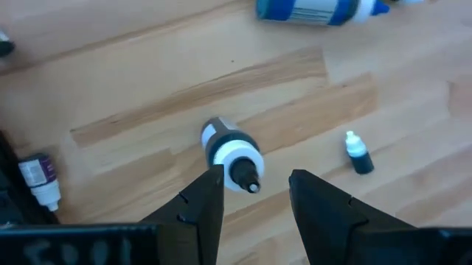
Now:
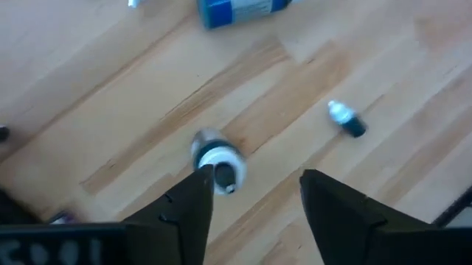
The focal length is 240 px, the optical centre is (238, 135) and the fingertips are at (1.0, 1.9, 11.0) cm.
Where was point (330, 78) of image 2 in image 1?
[356, 109]
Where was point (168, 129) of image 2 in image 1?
[183, 104]
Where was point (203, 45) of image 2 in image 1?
[247, 33]
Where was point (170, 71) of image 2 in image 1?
[206, 46]
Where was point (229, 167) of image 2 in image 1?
[253, 164]
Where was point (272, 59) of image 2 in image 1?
[309, 71]
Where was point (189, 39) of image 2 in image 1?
[234, 22]
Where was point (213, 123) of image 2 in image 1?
[230, 114]
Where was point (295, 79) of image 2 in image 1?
[323, 98]
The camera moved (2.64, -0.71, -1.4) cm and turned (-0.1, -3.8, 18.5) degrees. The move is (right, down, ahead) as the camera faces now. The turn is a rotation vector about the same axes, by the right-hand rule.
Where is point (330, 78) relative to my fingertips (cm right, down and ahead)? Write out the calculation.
Match in image 1: (356, 109)
Lens distortion: small
Without the rotation = (356, 109) rotated by (0.1, 3.8, -18.5) degrees = (361, 68)
Shift in x = 361 - 330 = 31 px
Pixels from centre = 361 - 238 = 123 px
Depth = (focal length * move right - pixels from centre * move ahead) / shift = (240 * 2.64 - 123 * (-1.4)) / 31 = (633.6 - (-172.2)) / 31 = 805.8 / 31 = 26.0 cm
Right of the camera ≈ 10.1 cm
Down from the camera ≈ -6.3 cm
Offset = (right, down, depth) - fingertips = (10.1, -6.3, 26.0) - (1.0, 1.9, 11.0) = (9.1, -8.2, 15.0) cm
Would closing now pinch that exact spot? no
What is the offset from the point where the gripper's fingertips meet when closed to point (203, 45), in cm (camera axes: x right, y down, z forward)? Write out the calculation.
Match in image 1: (247, 33)
Lens distortion: small
Without the rotation = (247, 33) rotated by (0.1, 3.8, -18.5) degrees = (230, 32)
Shift in x = 230 - 203 = 27 px
Pixels from centre = 230 - 238 = -8 px
Depth = (focal length * move right - pixels from centre * move ahead) / shift = (240 * 2.64 - (-8) * (-1.4)) / 27 = (633.6 - 11.2) / 27 = 622.4 / 27 = 23.1 cm
Right of the camera ≈ -3.3 cm
Down from the camera ≈ -8.8 cm
Offset = (right, down, depth) - fingertips = (-3.3, -8.8, 23.1) - (1.0, 1.9, 11.0) = (-4.3, -10.7, 12.1) cm
Would closing now pinch that exact spot? no
